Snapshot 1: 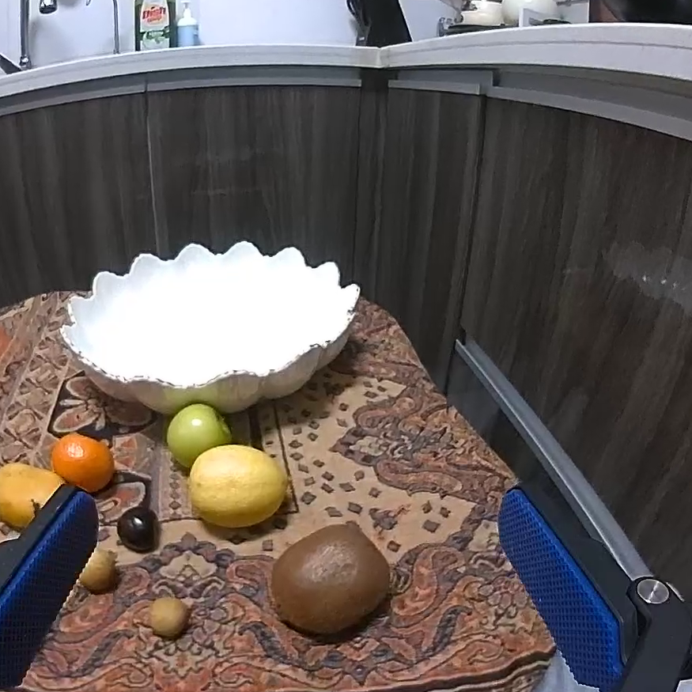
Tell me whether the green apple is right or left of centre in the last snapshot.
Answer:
left
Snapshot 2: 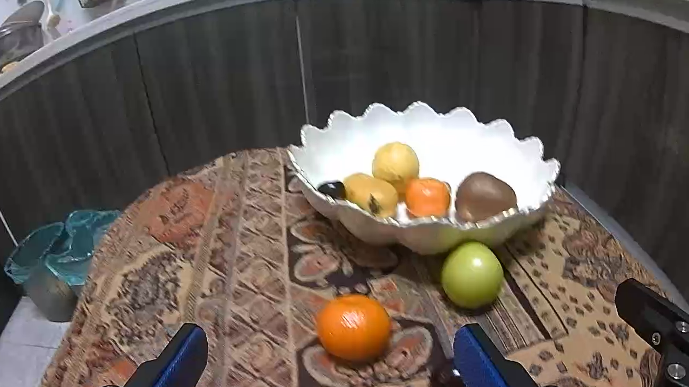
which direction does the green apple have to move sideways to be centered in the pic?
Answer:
left
